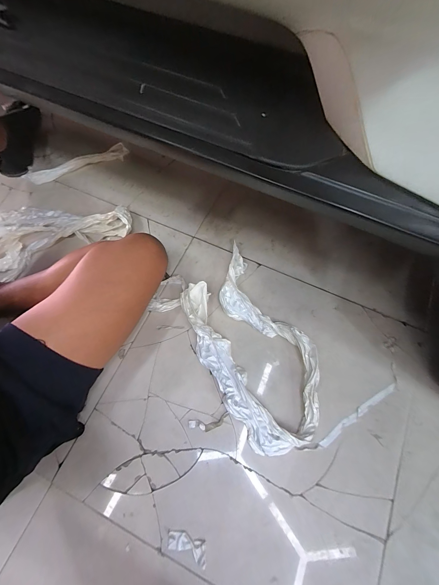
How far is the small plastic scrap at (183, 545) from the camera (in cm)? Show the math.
Edge pixels: (167, 534), (205, 555)
Actual size ≈ 7.9 cm
Size in the image = sqrt((205 - 167)^2 + (555 - 534)^2) = 43 px
Focal length ≈ 240 px
Depth = focal length * actual size / size in the image = 240 * 7.9 / 43 = 44.1 cm
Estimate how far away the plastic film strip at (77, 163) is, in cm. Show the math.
Edge pixels: (29, 180), (127, 149)
Actual size ≈ 31.3 cm
Size in the image = sqrt((127 - 29)^2 + (180 - 149)^2) = 103 px
Depth = focal length * actual size / size in the image = 240 * 31.3 / 103 = 72.9 cm
